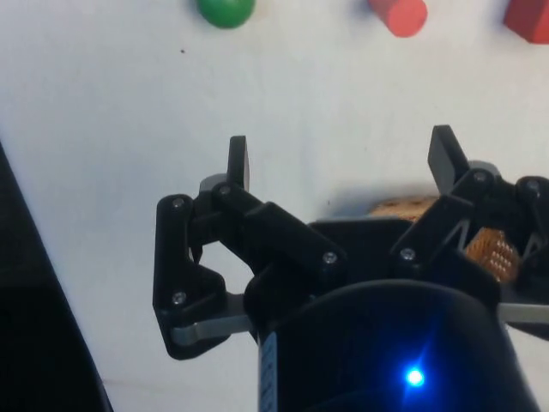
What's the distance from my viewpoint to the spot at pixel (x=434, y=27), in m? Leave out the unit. 0.431
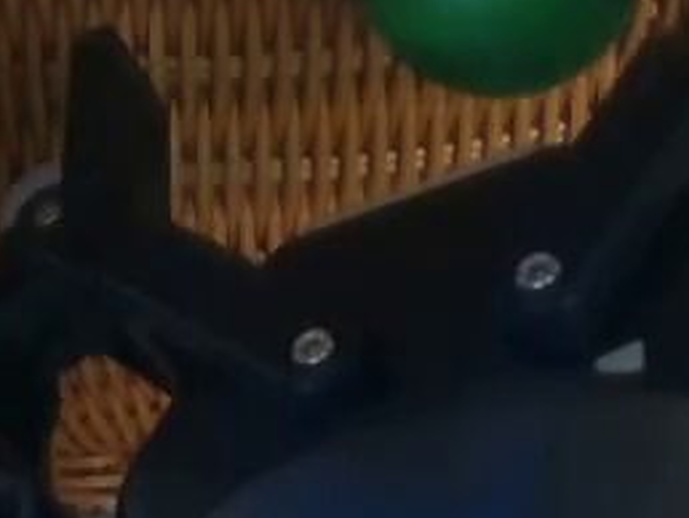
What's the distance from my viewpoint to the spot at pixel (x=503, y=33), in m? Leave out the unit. 0.240
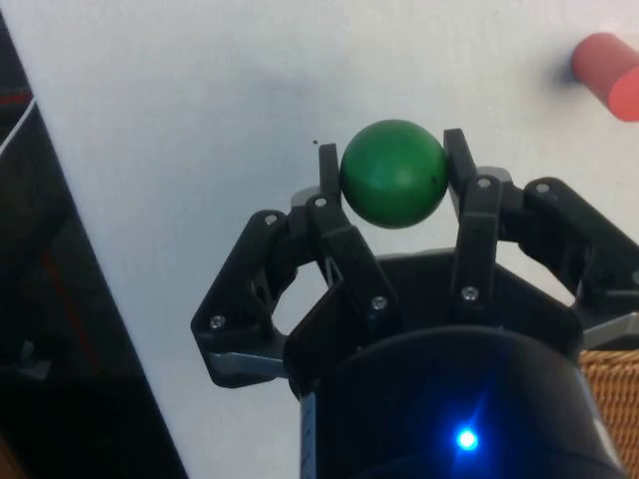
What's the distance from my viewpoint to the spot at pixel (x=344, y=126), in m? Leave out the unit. 0.369
